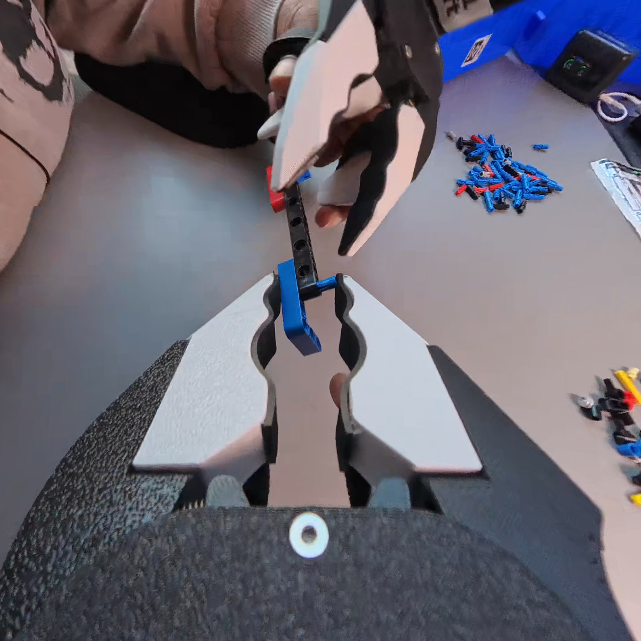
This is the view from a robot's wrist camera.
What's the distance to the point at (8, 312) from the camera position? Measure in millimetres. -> Roughly 179 mm
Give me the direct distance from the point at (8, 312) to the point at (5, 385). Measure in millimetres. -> Roughly 44 mm
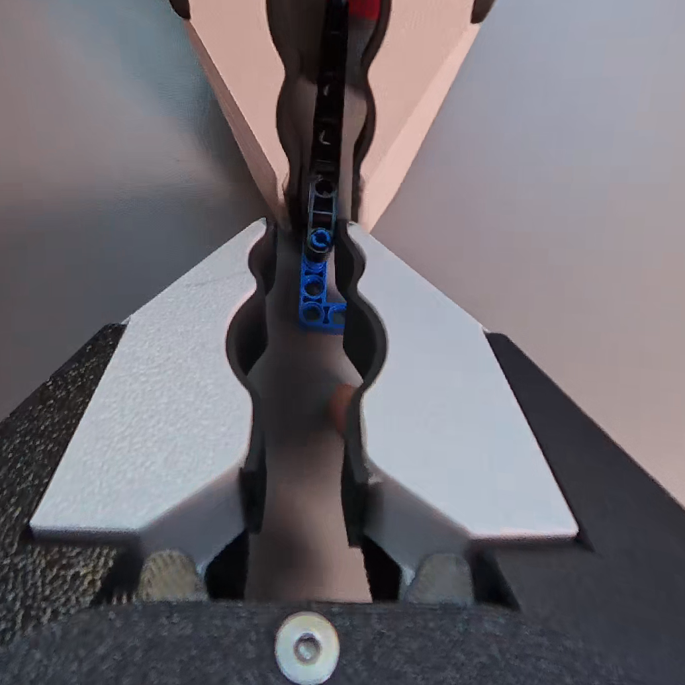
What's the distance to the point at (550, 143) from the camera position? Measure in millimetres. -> Roughly 180 mm
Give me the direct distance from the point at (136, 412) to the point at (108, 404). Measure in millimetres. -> Roughly 5 mm
